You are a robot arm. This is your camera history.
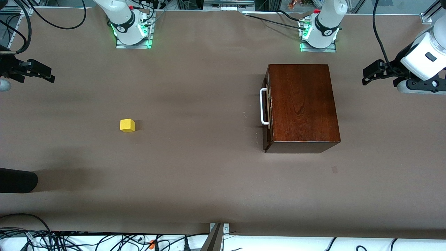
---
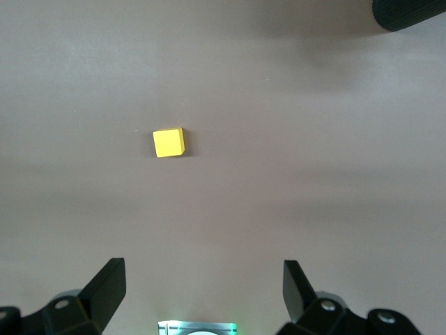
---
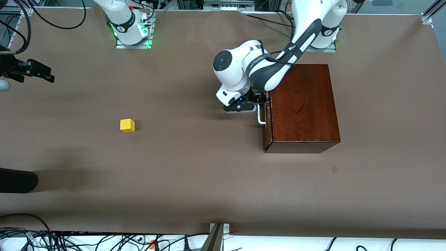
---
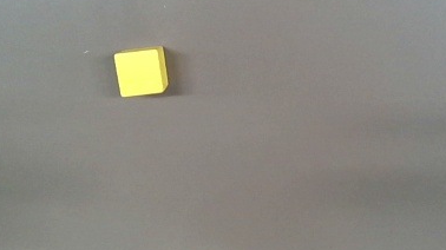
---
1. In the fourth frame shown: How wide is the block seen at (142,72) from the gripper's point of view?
About 2.3in
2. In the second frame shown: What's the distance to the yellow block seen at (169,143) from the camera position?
About 20.4in
